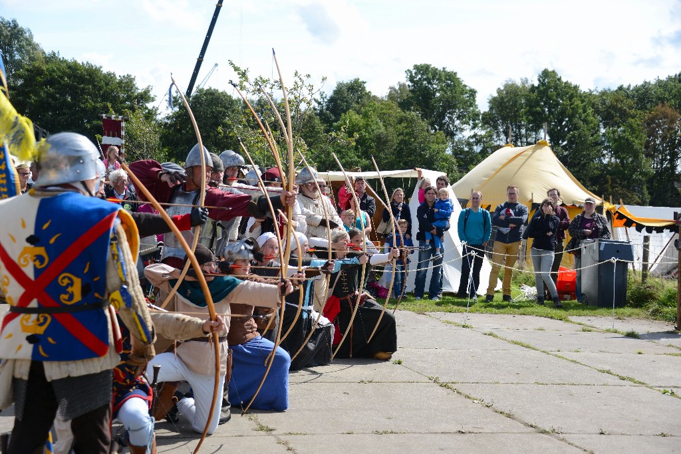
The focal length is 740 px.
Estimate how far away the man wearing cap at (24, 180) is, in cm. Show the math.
Edges: (22, 163), (26, 191)
Physical size ≈ 27.7 cm
Apparent size = √((26 − 22)² + (191 − 163)²) = 28 px
Distance = focal length × physical size / apparent size = 740 × 27.7 / 28 = 732.1 cm
